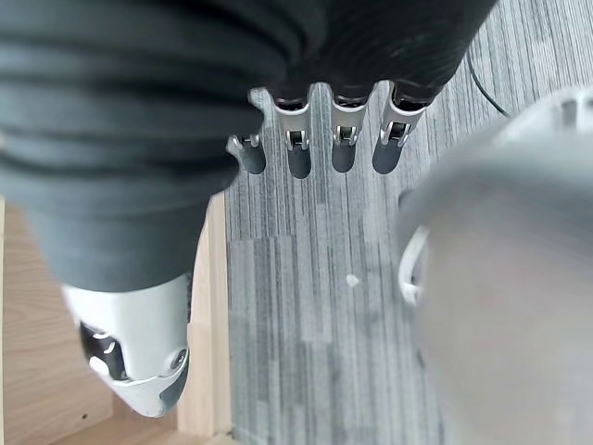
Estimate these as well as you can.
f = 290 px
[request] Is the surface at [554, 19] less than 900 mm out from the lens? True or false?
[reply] true
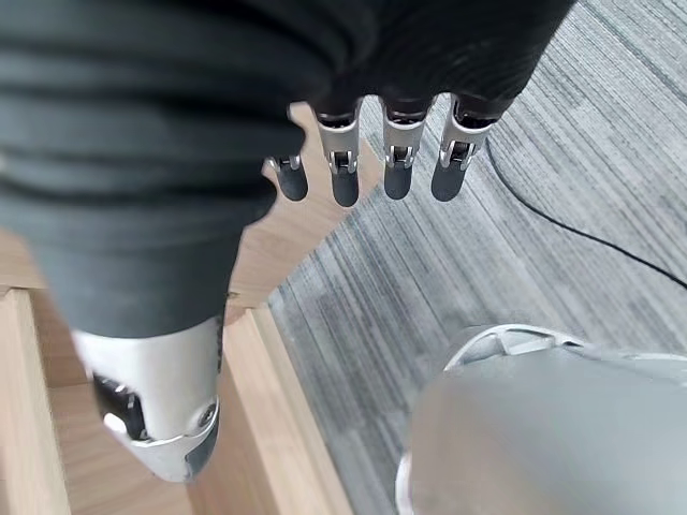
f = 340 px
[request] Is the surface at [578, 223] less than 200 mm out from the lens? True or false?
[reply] false
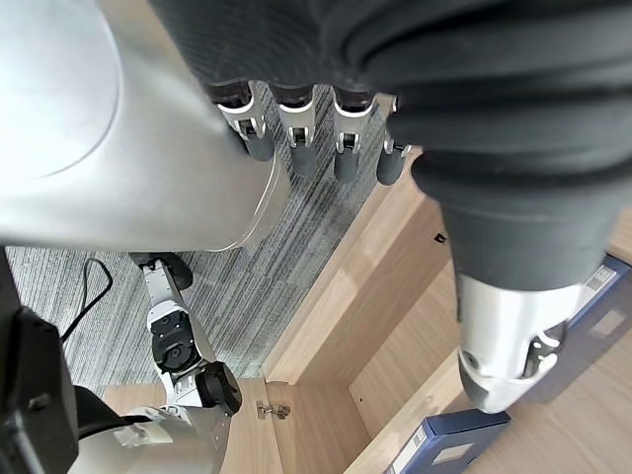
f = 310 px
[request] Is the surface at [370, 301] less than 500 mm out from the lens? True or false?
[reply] false
